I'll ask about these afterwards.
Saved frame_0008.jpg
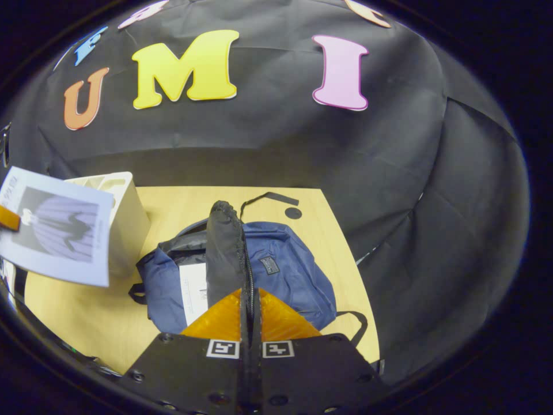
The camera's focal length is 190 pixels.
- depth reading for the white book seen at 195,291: 34.5cm
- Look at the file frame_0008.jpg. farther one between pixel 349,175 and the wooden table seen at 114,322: Pixel 349,175
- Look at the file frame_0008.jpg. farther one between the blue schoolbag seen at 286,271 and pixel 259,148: Pixel 259,148
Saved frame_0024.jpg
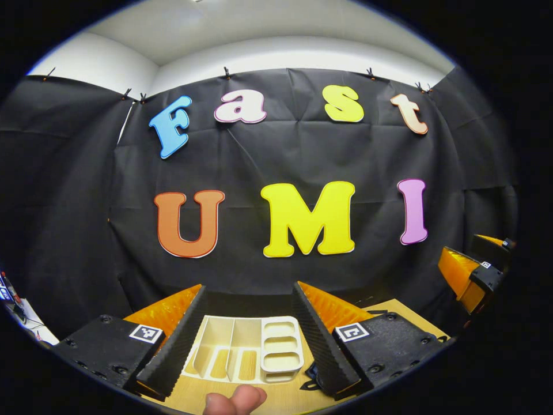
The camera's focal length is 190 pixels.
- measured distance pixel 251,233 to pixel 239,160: 30.0cm
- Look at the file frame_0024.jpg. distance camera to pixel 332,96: 60.5cm
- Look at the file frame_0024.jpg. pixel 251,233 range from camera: 61.8cm
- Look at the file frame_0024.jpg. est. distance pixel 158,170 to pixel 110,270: 55.2cm
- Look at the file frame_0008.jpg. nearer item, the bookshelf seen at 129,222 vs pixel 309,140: The bookshelf seen at 129,222
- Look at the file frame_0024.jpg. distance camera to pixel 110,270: 50.0cm
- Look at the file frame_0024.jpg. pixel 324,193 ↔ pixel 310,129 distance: 27.4cm
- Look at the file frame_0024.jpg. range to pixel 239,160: 62.7cm
